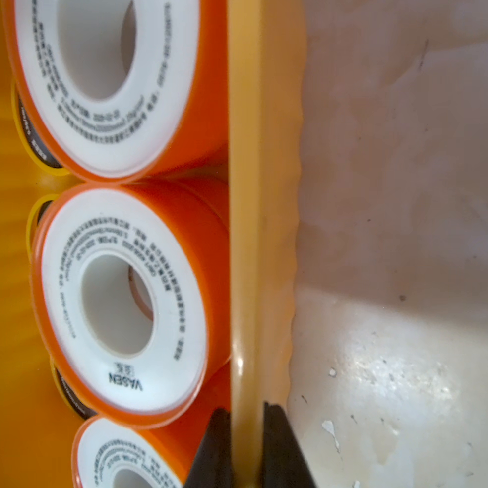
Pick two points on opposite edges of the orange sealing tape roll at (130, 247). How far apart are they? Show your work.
Real span ≈ 7.4 cm
Opposite edges: (128, 185), (133, 427)
Span in pixels = √((133 - 128)² + (427 - 185)²) = 242 px
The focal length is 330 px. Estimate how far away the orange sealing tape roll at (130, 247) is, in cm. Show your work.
Depth = focal length × real span / span in pixels = 330 × 7.4 / 242 = 10.1 cm
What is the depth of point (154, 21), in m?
0.08
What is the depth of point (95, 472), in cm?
13.1
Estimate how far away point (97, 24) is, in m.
0.10
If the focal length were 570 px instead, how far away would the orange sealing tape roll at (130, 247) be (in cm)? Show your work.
Depth = focal length × real span / span in pixels = 570 × 7.4 / 242 = 17.4 cm
